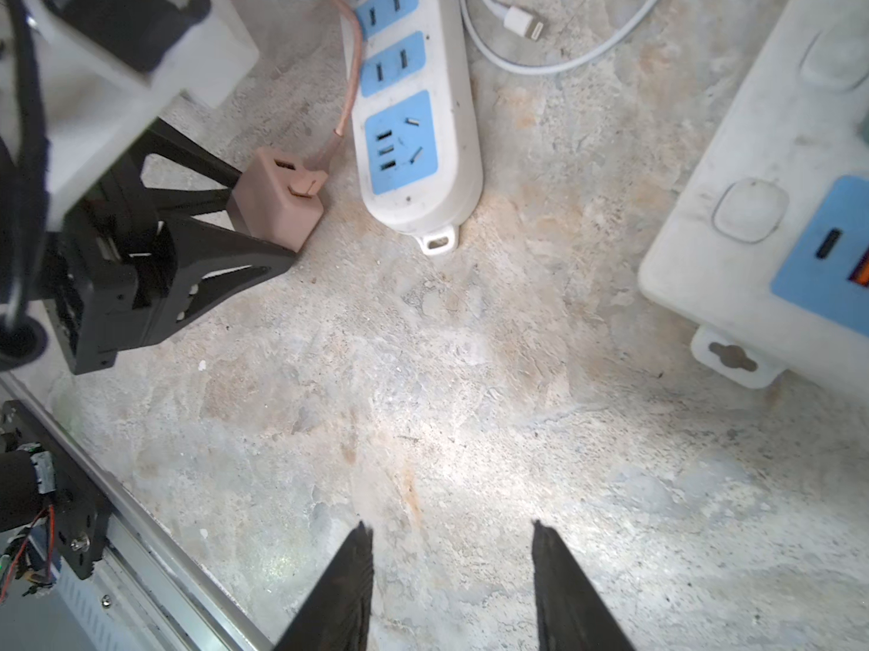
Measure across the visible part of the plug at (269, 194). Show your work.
Actual size ≈ 4.9 cm
Endpoints: (237, 182), (322, 214)
Size in pixels = √((322 - 237)² + (214 - 182)²) = 91 px
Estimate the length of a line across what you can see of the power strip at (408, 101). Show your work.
Actual size ≈ 5.4 cm
Endpoints: (353, 109), (471, 94)
Size in pixels = √((471 - 353)² + (109 - 94)²) = 119 px
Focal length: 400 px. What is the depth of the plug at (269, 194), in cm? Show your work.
Distance from the camera = focal length × actual size / size in pixels = 400 × 4.9 / 91 = 21.5 cm
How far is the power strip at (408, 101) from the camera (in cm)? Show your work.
Distance from the camera = focal length × actual size / size in pixels = 400 × 5.4 / 119 = 18.2 cm
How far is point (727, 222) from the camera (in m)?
0.118
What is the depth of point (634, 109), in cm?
15.7
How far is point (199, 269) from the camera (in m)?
0.167
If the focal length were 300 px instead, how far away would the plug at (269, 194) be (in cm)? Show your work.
Distance from the camera = focal length × actual size / size in pixels = 300 × 4.9 / 91 = 16.2 cm
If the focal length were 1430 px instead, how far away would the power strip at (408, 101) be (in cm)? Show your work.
Distance from the camera = focal length × actual size / size in pixels = 1430 × 5.4 / 119 = 64.9 cm
